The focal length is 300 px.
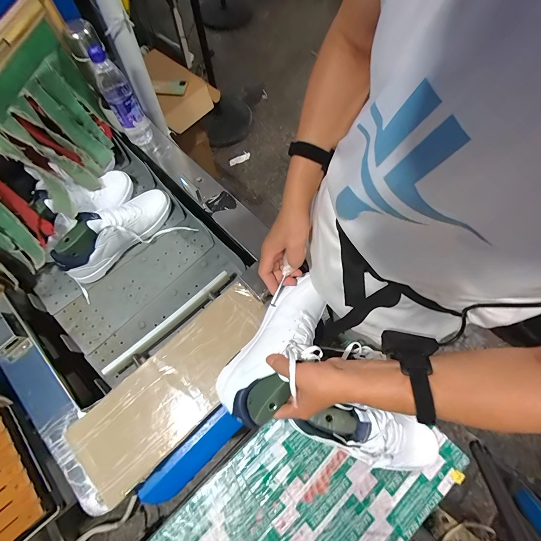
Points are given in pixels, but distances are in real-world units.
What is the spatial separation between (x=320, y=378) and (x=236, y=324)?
9.76 inches

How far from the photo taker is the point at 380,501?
1.830 feet

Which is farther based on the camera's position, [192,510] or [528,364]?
[192,510]

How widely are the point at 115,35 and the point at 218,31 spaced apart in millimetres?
1527

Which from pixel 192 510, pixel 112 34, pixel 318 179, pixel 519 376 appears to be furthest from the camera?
pixel 112 34

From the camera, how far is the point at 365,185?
308mm

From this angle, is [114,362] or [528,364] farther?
[114,362]

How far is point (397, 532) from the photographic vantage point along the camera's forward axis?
539mm

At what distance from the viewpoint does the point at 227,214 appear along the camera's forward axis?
700mm

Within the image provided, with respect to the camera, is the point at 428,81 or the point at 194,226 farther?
the point at 194,226

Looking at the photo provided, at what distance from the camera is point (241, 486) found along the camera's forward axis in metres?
0.568

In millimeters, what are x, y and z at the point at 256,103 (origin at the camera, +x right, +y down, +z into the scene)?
(-93, -1091, 1928)

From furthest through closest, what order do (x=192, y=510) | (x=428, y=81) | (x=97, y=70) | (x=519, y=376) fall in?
(x=97, y=70), (x=192, y=510), (x=519, y=376), (x=428, y=81)

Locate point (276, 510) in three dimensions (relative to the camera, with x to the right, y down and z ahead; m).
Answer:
(0.011, 0.449, 0.554)

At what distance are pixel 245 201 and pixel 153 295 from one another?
1018 mm

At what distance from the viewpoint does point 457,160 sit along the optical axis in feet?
0.715

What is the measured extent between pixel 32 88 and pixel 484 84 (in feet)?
2.599

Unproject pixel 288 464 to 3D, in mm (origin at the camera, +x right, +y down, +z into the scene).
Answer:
(35, 381, 580)

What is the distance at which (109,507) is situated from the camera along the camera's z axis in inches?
19.83

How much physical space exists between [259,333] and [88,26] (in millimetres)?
740

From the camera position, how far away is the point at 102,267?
2.237ft

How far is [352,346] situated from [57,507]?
729 millimetres

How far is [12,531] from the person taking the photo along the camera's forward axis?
0.595 metres
